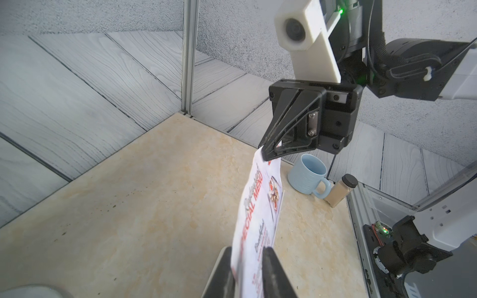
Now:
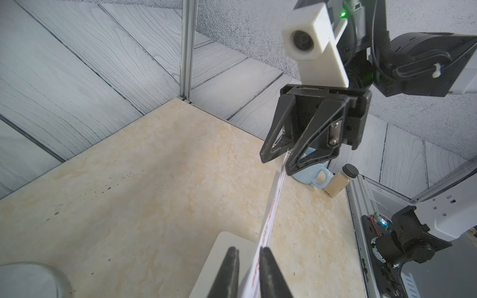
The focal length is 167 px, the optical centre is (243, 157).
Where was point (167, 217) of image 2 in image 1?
[170, 233]
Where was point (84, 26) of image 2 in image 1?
[92, 55]
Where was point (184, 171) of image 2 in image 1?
[186, 186]
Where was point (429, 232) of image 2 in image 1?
[428, 242]
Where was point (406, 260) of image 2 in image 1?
[408, 270]
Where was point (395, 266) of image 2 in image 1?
[398, 276]
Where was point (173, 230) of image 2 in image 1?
[176, 247]
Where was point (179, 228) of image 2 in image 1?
[182, 244]
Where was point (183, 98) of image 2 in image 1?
[184, 113]
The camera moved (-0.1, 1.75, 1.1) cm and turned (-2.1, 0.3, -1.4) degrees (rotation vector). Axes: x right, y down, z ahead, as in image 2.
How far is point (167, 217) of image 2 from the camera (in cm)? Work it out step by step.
In image 1: (170, 233)
Lens distortion: small, but non-square pixels can throw off triangulation
Estimated depth ≈ 33.7 cm
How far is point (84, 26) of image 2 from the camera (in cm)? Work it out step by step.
In image 1: (92, 55)
Lens distortion: small, but non-square pixels can throw off triangulation
Estimated depth ≈ 30.5 cm
